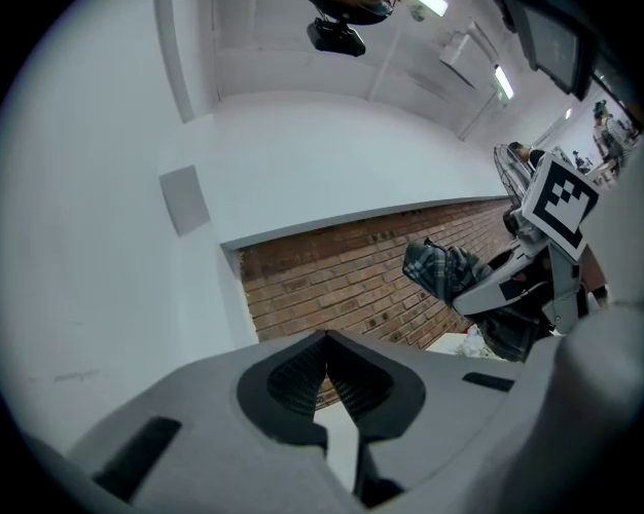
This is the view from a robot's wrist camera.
Where along the depth axis is the umbrella at (x=442, y=269), counting from the camera?
A: 4in
B: 6in
C: 3in
D: 2in
Answer: B
camera to the point at (x=405, y=332) distance pls
A: 61in
B: 28in
Answer: B
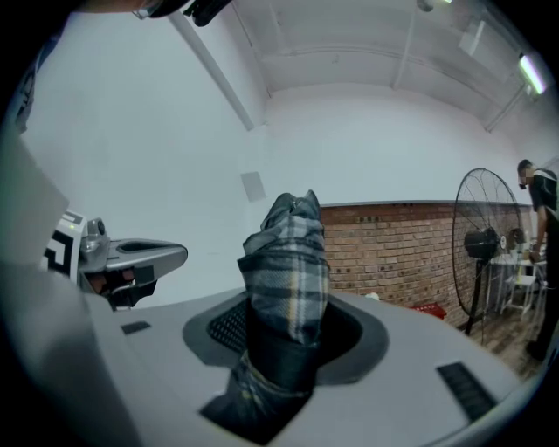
Where along the depth axis is the point at (x=396, y=176), counting from the camera?
A: 20in
B: 57in
C: 97in
D: 33in
Answer: D
camera to the point at (x=393, y=191) distance pls
A: 15in
B: 33in
C: 7in
D: 3in
Answer: B
